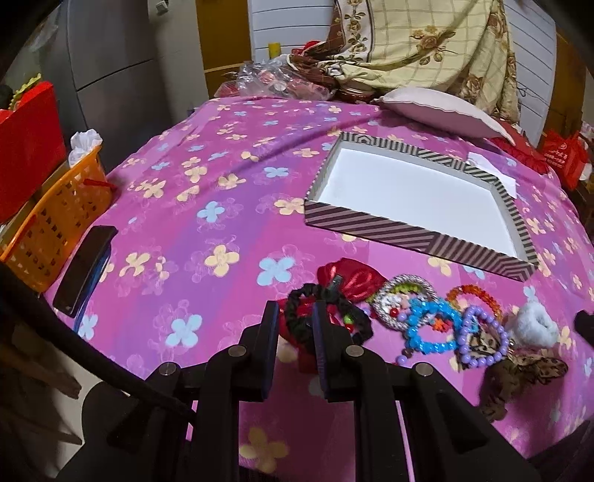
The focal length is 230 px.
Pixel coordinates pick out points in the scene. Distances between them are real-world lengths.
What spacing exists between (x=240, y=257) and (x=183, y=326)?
96mm

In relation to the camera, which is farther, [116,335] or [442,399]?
[116,335]

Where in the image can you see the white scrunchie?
(534, 326)

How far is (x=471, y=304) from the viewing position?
0.625ft

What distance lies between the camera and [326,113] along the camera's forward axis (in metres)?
0.562

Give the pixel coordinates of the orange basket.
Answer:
[55,222]

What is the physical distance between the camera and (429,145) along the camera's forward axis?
0.442m

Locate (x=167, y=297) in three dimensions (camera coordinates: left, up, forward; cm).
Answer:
(13.8, -5.2, 21.1)

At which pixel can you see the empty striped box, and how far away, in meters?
(416, 233), 0.218 meters

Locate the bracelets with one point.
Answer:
(445, 326)

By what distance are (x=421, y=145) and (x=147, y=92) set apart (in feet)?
4.465

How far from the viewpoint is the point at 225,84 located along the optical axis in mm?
798

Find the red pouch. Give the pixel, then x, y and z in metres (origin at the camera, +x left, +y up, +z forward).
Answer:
[353, 276], at (-0.050, -0.024, 0.198)

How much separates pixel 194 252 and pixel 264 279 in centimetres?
9.5

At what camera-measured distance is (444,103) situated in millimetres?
413

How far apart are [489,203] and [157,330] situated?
52.6cm

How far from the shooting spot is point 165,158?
16.94 inches

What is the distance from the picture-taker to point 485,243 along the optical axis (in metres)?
0.243

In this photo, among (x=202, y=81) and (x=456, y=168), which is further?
(x=202, y=81)

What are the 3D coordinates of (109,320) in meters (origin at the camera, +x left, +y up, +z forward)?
(0.217, -0.083, 0.188)

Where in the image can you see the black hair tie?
[302, 318]

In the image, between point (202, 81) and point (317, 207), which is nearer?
point (317, 207)

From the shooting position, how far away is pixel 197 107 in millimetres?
1268
